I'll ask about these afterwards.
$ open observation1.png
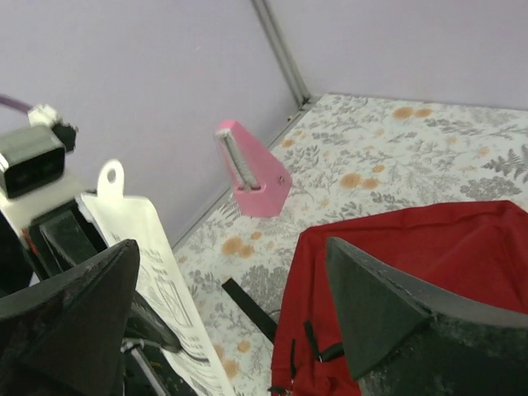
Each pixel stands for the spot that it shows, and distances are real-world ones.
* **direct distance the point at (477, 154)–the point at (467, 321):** 652 mm
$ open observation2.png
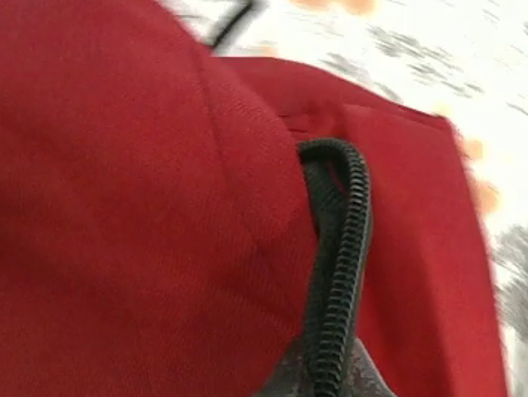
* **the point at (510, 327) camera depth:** 453 mm
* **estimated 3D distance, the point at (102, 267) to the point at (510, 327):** 360 mm
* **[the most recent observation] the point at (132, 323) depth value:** 183 mm
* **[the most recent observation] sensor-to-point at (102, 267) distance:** 184 mm
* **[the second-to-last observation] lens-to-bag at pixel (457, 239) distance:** 456 mm
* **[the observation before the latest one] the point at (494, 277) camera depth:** 396 mm
